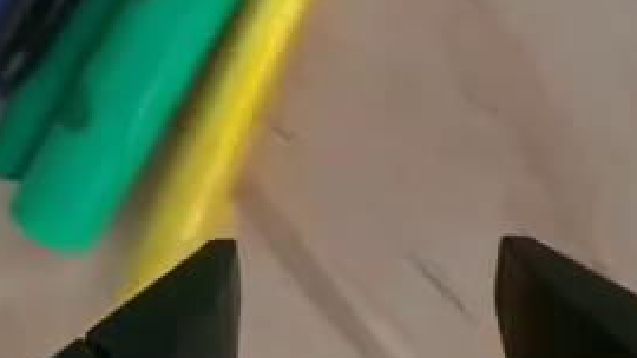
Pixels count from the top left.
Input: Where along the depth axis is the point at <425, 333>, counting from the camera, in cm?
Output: Approximately 15.5cm
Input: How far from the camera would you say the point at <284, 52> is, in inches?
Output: Approximately 5.6in
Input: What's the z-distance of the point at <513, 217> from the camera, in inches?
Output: Approximately 5.8in
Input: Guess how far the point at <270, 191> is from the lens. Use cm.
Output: Approximately 15.1cm
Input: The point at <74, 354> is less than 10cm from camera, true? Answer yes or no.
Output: Yes
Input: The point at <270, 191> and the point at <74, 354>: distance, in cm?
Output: Approximately 8.2cm
